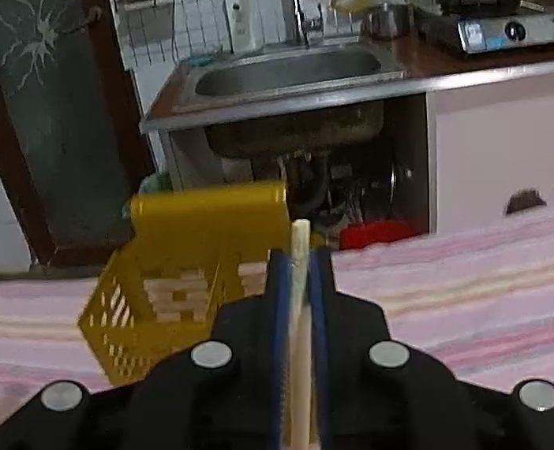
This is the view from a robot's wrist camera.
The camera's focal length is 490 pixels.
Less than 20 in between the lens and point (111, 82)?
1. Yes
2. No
2
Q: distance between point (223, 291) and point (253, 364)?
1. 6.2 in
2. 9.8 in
2
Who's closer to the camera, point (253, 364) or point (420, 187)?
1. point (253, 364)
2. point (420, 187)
1
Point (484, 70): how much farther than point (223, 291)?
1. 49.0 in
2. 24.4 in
2
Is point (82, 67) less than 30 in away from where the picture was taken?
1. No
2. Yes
1
